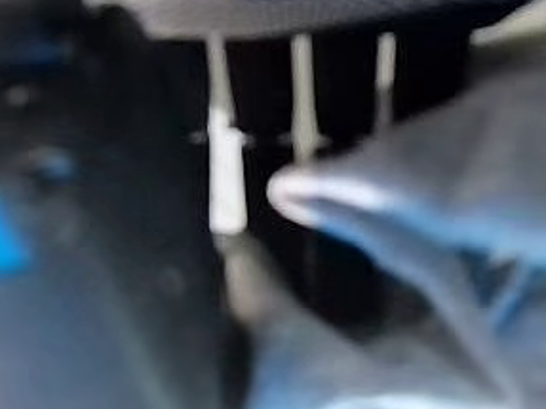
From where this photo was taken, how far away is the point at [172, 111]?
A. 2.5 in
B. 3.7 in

A. 2.5 in

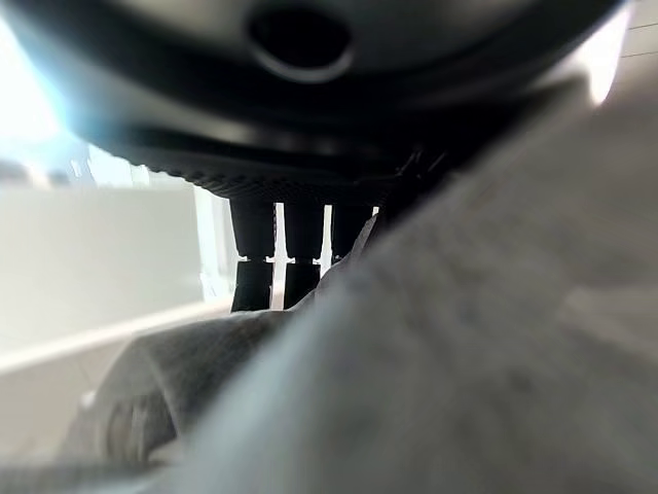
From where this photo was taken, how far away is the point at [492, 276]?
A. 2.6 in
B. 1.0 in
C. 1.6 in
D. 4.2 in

A. 2.6 in

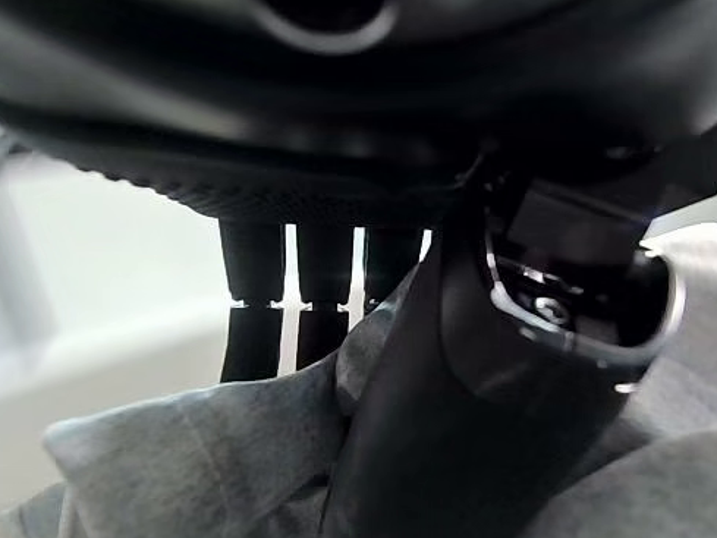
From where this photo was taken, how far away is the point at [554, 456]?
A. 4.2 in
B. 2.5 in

B. 2.5 in

